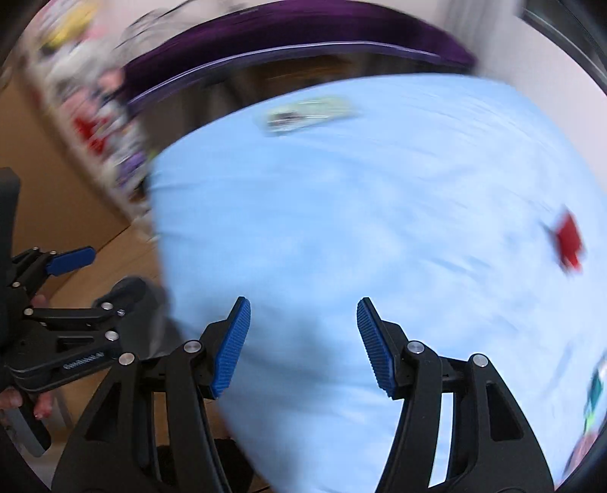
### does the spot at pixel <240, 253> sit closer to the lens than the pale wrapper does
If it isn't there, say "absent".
Yes.

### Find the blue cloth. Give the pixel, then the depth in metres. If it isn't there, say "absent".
<360, 236>, 0.254m

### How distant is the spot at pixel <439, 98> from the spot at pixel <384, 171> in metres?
0.355m.

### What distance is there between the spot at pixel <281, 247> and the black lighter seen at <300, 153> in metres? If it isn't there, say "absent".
absent

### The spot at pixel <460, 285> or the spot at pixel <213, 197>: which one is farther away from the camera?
The spot at pixel <213, 197>.

